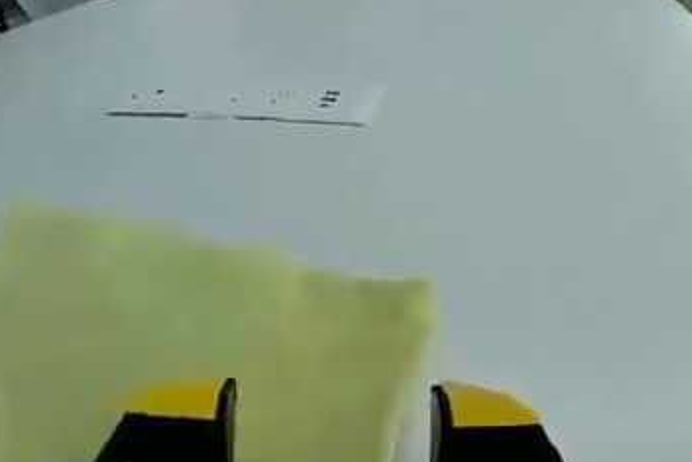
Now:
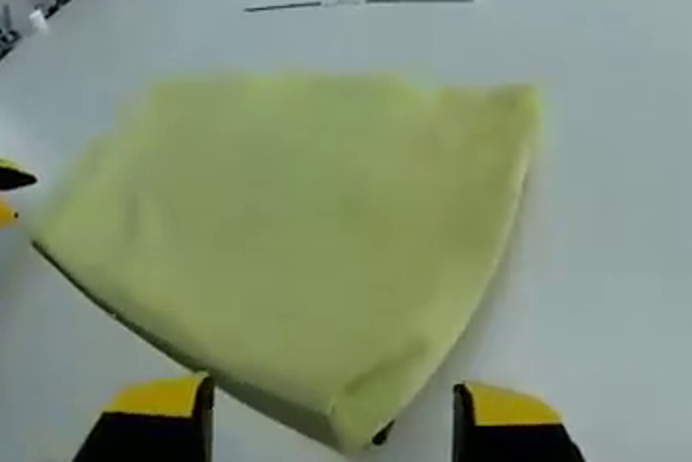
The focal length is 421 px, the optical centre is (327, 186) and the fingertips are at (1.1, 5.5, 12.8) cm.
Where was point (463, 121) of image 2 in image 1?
[336, 325]
